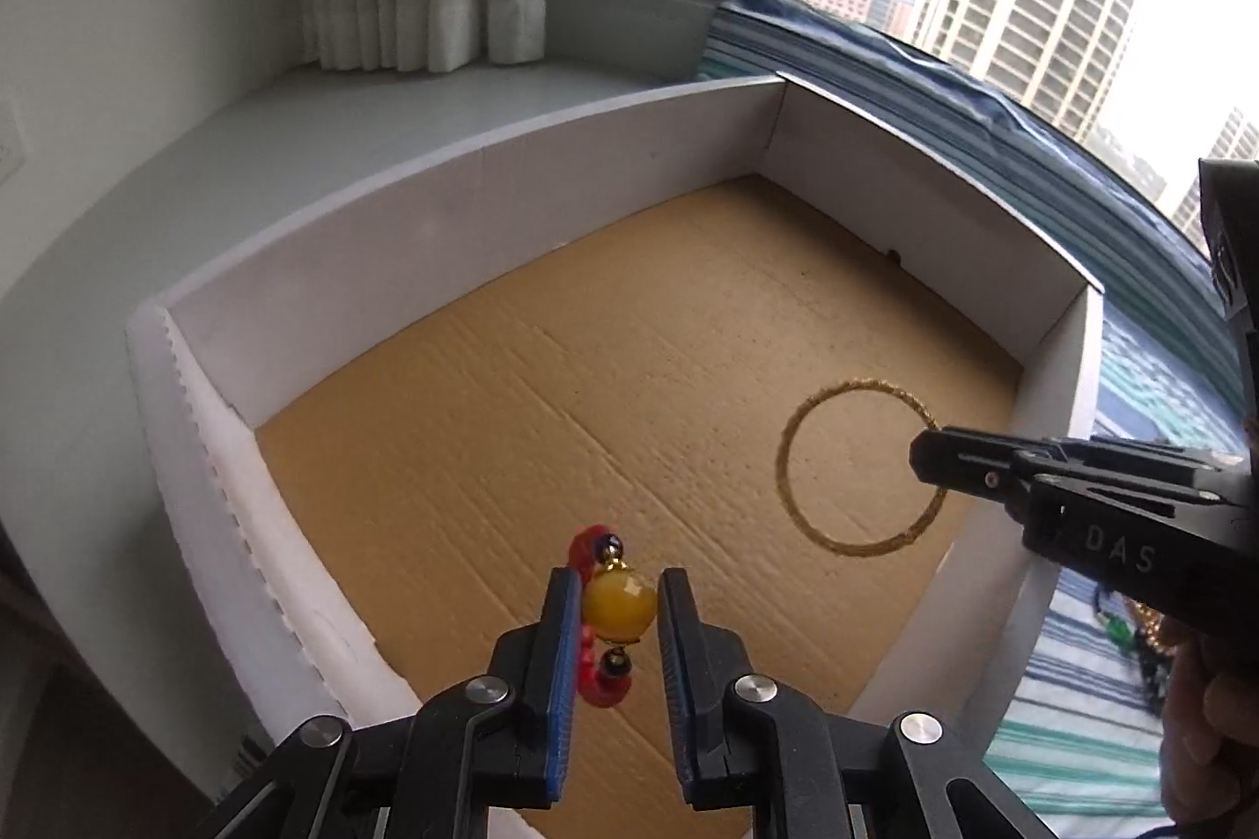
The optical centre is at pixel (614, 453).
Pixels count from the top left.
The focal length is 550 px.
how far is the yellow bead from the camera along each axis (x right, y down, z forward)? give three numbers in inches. (0.1, 1.4, 4.6)
